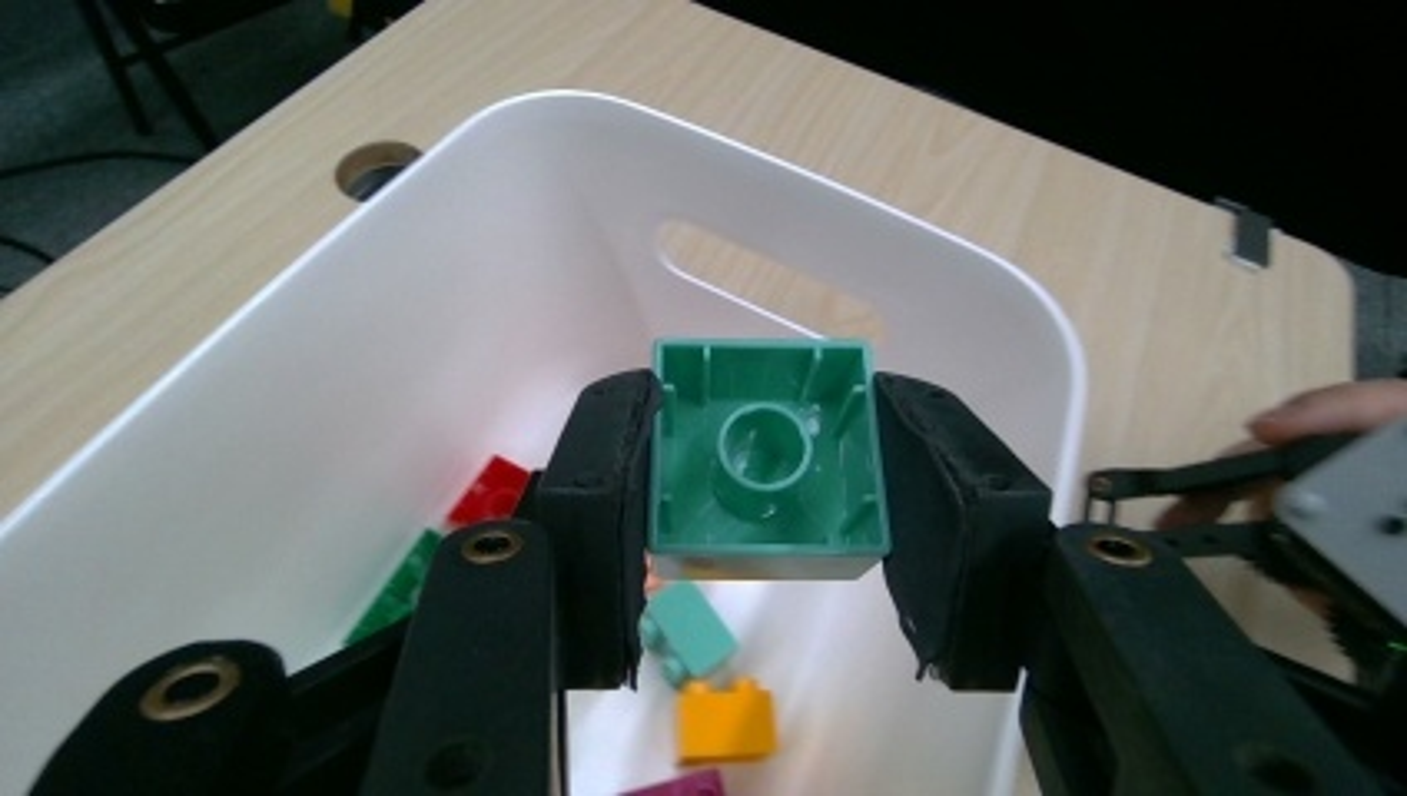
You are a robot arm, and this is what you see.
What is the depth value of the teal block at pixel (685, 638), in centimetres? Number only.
24.4
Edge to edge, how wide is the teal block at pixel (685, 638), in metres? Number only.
0.026
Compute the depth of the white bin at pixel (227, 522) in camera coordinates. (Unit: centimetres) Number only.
18.2
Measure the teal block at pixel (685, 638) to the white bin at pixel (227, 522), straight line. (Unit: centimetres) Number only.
14.0
